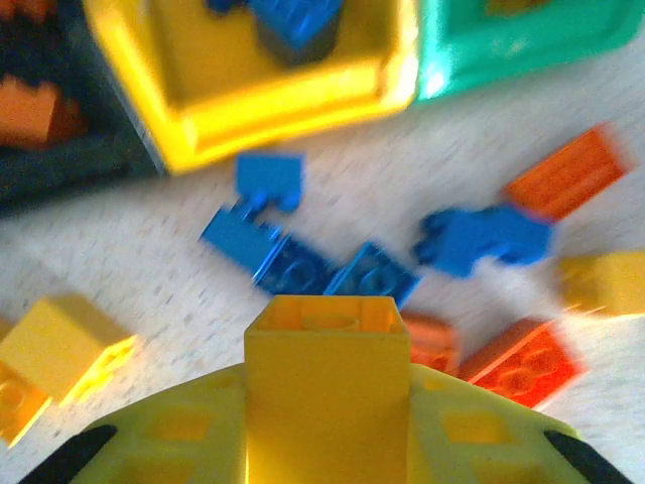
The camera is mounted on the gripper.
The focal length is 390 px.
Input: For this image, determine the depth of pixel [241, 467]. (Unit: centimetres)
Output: Roughly 5 centimetres.
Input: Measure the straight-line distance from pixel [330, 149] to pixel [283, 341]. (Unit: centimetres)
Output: About 16 centimetres apart.
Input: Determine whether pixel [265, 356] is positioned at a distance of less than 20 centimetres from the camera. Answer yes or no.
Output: Yes.
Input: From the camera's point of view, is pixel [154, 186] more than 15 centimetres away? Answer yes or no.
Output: Yes.
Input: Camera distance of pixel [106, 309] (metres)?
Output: I'd say 0.20 metres.
